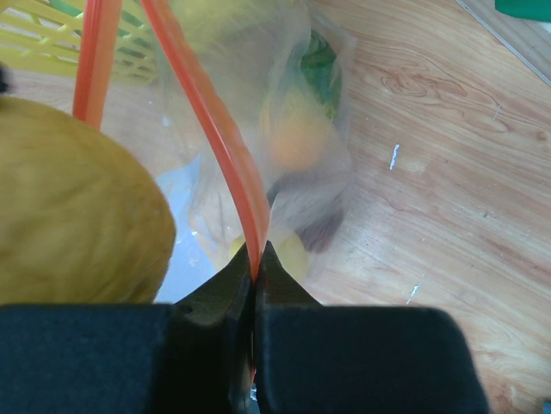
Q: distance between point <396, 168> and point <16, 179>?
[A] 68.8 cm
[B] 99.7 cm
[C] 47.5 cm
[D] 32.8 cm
D
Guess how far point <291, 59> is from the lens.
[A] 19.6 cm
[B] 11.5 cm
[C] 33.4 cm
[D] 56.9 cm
C
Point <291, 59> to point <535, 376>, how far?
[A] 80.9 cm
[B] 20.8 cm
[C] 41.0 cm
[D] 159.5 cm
C
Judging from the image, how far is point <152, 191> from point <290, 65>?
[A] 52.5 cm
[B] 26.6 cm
B
